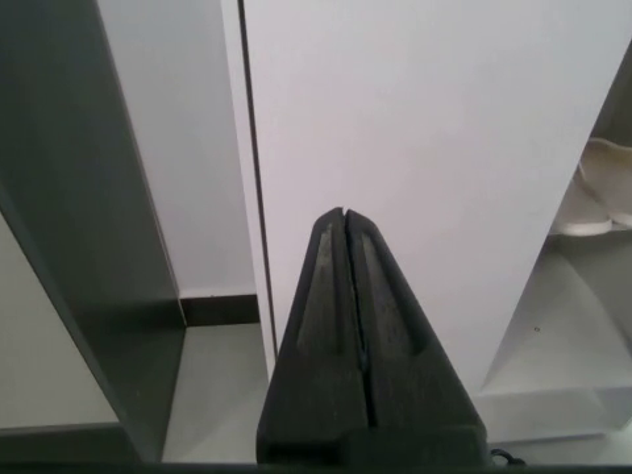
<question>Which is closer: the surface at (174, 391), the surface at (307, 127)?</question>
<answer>the surface at (307, 127)</answer>
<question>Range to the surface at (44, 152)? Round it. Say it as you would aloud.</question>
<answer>thirty-eight centimetres</answer>
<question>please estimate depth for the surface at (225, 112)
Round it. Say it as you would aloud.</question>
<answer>sixty centimetres</answer>
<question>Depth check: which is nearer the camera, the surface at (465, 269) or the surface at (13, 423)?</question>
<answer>the surface at (465, 269)</answer>
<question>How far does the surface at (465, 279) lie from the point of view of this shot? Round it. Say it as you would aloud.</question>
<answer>forty-four centimetres</answer>
